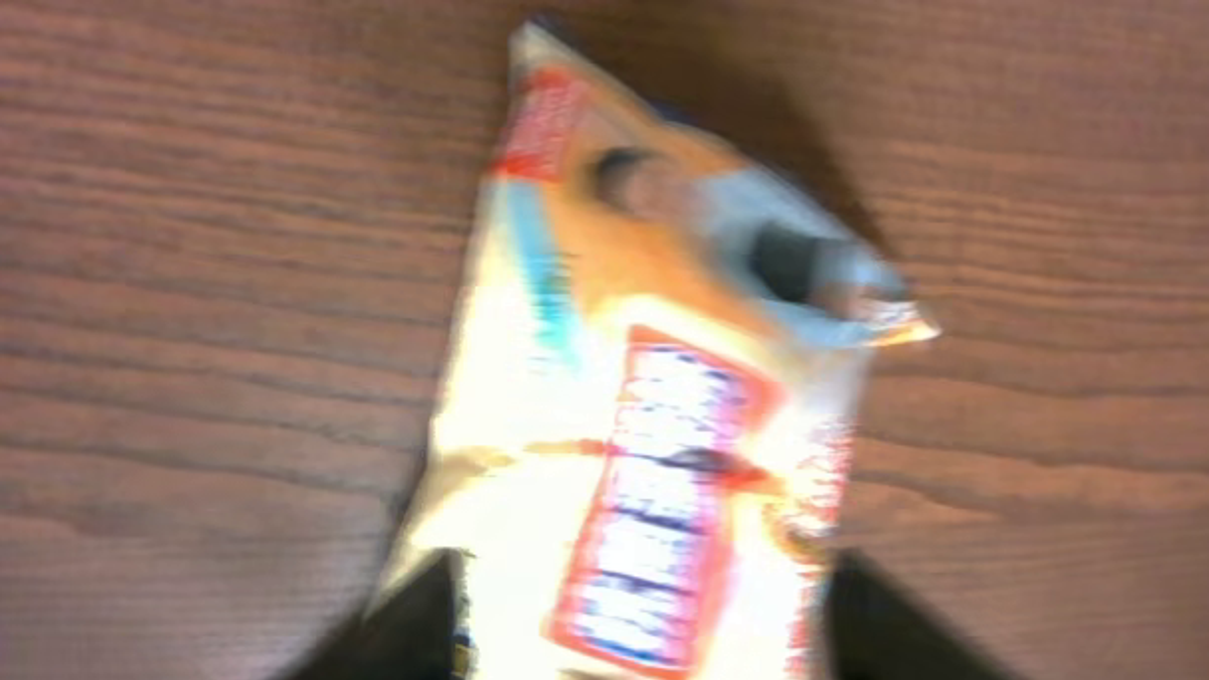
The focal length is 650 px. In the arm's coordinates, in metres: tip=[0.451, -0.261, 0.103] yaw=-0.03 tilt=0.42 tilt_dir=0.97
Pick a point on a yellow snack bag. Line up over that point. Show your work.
Yellow snack bag: at (681, 305)
Spot straight below the gripper: (592, 505)
Offset right in the image ≈ 0.020 m
Offset up in the image ≈ 0.041 m
Image right, in the arm's axes = (cos(yaw), sin(yaw)) = (cos(-0.03), sin(-0.03)) = (1.000, -0.030)
Image up, in the arm's axes = (-sin(yaw), cos(yaw)) = (0.030, 1.000)
Move = offset right × image right + offset up × image up = 0.020 × (1.000, -0.030) + 0.041 × (0.030, 1.000) = (0.021, 0.040) m
Goal = tip + move = (0.451, -0.261) + (0.021, 0.040) = (0.472, -0.221) m
Distance to move = √(0.021² + 0.040²) = 0.045 m
Lined up to begin with (within 0.02 m)? 0.045 ≥ 0.02, so no
